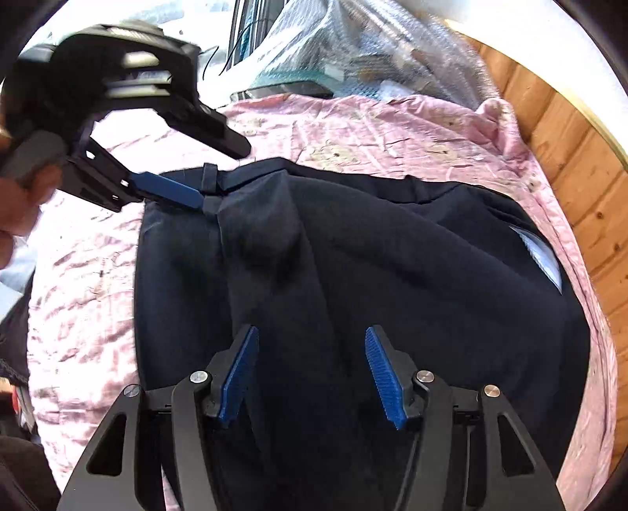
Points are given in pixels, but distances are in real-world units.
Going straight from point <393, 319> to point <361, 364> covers 1.3 inches.
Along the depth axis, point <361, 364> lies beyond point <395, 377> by 2.1 inches.
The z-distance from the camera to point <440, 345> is 5.0 inches.
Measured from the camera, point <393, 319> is 5.4 inches away.
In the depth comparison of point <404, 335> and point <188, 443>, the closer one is point <188, 443>.
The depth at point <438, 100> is 12.5 inches.
